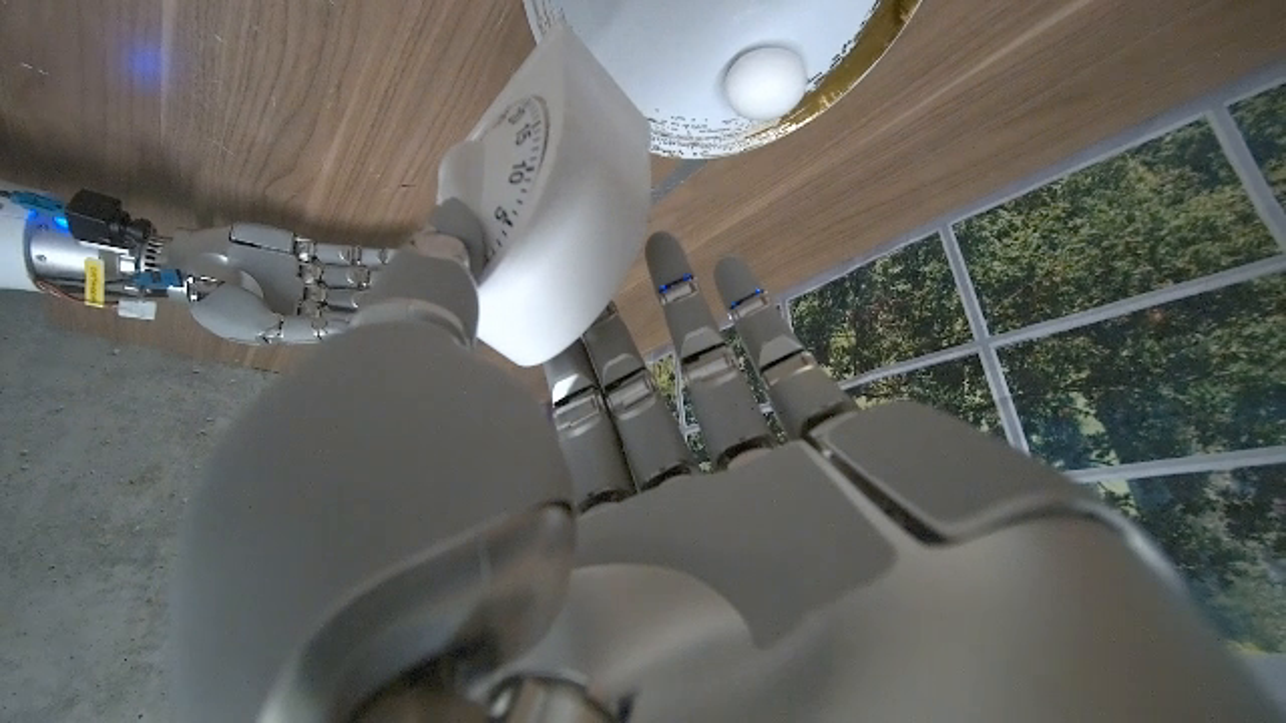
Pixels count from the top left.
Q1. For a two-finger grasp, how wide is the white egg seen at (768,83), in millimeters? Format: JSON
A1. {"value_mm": 60}

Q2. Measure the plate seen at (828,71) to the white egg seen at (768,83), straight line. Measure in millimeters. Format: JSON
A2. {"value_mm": 62}

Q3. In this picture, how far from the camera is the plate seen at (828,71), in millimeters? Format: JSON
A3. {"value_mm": 343}

